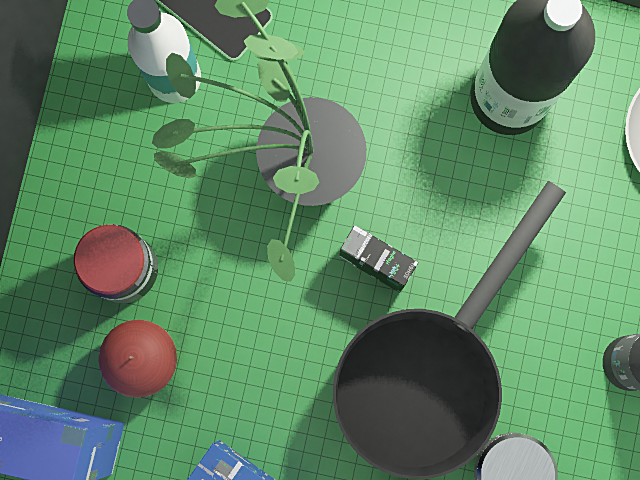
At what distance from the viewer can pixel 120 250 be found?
122.2cm

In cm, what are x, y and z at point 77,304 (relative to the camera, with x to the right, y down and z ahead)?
(-26.5, 7.0, 131.4)

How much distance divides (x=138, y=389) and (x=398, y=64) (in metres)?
0.457

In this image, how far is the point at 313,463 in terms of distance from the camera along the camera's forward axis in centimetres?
129.2

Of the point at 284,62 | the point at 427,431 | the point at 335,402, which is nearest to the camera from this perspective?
the point at 284,62

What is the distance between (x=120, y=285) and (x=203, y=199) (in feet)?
0.528

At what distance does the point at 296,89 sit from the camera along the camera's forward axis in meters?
1.025

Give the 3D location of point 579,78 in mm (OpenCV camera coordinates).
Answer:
(289, -180, 1343)

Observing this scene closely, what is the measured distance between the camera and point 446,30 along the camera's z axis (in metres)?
1.350

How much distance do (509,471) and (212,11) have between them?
1.958 feet

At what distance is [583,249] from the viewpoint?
1319 mm

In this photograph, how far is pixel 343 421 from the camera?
1293 mm

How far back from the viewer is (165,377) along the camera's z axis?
4.101 feet

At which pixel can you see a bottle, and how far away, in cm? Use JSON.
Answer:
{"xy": [157, 46], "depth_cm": 117.1}

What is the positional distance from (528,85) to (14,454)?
581 millimetres

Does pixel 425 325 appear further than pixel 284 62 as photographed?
Yes

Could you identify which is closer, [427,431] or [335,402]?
[335,402]

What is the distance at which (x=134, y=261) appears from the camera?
4.003 feet

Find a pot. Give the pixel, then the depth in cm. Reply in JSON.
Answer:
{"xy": [430, 374], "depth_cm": 129.9}
